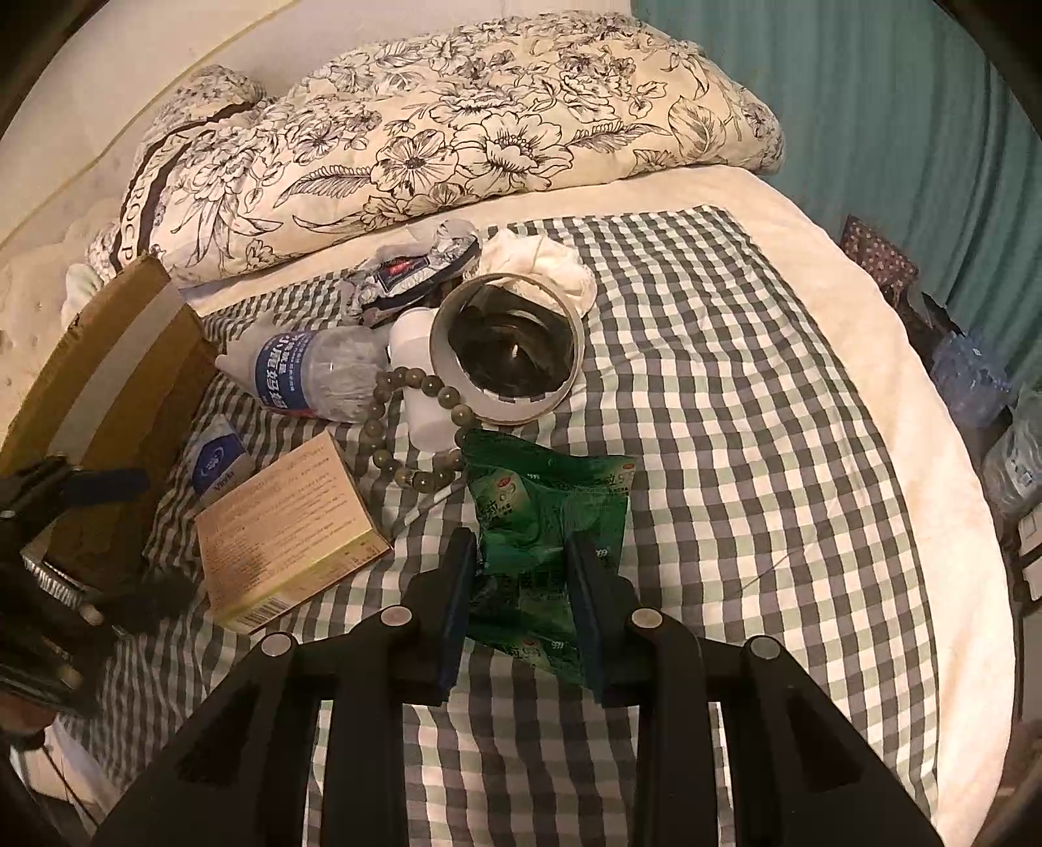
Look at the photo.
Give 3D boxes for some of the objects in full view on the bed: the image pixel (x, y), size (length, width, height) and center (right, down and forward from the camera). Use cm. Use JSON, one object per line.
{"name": "roll of tape", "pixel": [445, 364], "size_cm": [7.9, 7.6, 3.1], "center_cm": [-0.5, -3.9, 23.6]}

